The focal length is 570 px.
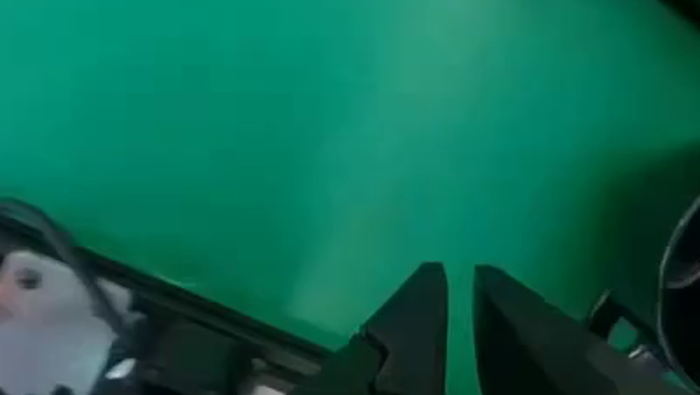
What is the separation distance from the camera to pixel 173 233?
0.270 meters

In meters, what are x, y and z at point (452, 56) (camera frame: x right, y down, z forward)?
(0.048, -0.065, 0.256)

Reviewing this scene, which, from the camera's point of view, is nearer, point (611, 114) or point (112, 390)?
point (112, 390)

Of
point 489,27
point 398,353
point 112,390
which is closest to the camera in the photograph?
point 398,353

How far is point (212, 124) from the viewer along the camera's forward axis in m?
0.259

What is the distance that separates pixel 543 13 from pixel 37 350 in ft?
0.864

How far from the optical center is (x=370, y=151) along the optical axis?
10.42 inches

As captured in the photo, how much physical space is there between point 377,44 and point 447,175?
6.9cm

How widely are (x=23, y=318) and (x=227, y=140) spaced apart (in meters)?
0.111

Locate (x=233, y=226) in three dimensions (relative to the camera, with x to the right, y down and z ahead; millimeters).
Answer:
(-53, 13, 271)

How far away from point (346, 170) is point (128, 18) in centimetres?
11.3

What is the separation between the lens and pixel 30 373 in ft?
0.808

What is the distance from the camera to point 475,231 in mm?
277

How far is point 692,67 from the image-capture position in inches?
10.24

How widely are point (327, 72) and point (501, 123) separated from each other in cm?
8.5

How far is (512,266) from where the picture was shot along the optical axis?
0.282 m

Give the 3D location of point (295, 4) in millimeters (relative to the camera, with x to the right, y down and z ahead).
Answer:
(-23, -84, 247)

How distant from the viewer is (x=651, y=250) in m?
0.284

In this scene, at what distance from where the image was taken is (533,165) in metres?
0.270

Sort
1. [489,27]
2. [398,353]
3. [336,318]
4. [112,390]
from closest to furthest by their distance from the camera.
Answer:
[398,353] < [112,390] < [489,27] < [336,318]

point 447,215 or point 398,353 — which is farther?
point 447,215

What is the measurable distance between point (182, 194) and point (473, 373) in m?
0.173
